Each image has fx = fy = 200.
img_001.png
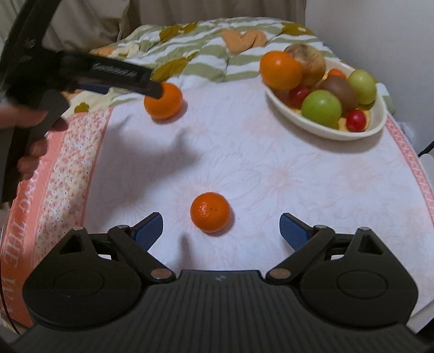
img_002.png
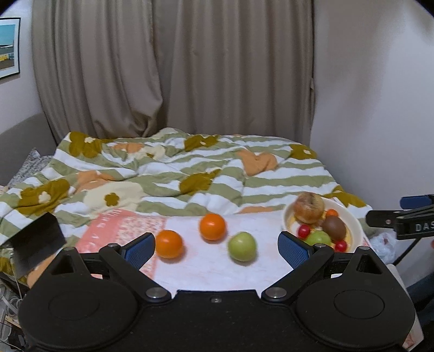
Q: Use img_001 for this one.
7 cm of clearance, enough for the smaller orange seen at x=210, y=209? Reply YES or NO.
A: YES
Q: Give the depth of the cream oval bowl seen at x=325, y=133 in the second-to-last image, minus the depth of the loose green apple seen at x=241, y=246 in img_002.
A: -13.9 cm
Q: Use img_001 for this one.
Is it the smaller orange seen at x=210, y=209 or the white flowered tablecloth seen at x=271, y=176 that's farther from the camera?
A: The white flowered tablecloth
